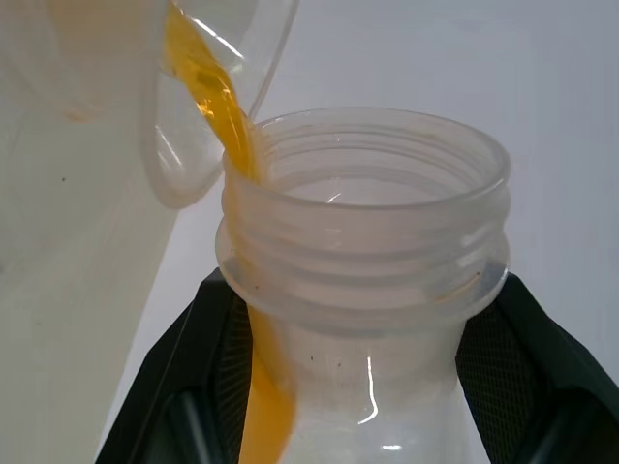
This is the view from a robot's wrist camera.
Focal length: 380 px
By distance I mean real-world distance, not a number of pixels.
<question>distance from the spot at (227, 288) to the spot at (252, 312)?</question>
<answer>0.7 centimeters</answer>
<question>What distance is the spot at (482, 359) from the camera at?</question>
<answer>7.5 centimeters</answer>
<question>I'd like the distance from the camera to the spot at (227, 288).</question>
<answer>7.3 centimeters</answer>
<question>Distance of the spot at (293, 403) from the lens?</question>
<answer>8.7 centimeters</answer>
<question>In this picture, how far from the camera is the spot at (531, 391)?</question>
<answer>6.4 centimeters</answer>
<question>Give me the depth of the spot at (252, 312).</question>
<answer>7.3 centimeters</answer>
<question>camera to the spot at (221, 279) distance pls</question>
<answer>7.5 centimeters</answer>
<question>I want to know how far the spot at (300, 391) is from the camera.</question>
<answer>8.4 centimeters</answer>
